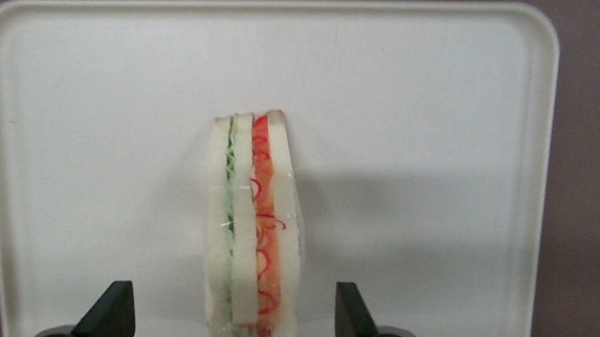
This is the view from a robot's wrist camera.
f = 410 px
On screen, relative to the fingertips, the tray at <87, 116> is higher.
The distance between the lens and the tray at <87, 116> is 27.3 centimeters.
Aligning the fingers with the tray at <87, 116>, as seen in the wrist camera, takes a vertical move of 6.5 centimeters up.
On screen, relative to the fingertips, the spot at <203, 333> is lower.
